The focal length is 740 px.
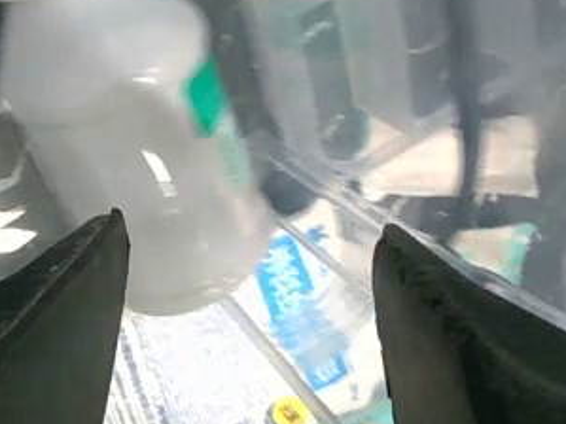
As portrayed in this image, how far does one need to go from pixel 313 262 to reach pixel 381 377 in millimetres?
69

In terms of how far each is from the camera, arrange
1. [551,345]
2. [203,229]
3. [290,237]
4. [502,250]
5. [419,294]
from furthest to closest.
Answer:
[502,250]
[290,237]
[203,229]
[419,294]
[551,345]

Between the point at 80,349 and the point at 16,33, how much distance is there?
6.5 cm

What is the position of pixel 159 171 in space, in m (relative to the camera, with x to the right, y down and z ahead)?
(-0.025, -0.009, 0.153)

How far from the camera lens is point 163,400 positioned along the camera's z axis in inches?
8.81

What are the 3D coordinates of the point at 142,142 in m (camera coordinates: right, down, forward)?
(-0.028, -0.014, 0.148)

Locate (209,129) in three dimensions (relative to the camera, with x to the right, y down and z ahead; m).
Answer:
(-0.016, -0.017, 0.156)

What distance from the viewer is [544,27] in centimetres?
26.7

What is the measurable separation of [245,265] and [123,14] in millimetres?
66

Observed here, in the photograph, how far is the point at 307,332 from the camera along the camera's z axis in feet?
0.804

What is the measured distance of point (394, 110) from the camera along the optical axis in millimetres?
242

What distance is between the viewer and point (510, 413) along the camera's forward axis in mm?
73

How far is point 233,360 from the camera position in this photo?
233mm

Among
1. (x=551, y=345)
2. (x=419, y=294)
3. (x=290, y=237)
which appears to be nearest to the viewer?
(x=551, y=345)

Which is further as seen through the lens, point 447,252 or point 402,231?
point 447,252

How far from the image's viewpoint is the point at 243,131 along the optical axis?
0.683 ft

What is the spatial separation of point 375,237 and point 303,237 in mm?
33

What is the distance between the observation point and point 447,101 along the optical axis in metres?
0.254

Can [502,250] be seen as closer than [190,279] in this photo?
No

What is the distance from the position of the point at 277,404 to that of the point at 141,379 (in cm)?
5.6

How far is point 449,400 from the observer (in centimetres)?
9.4

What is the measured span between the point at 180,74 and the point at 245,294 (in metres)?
0.092

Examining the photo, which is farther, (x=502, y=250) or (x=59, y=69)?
(x=502, y=250)
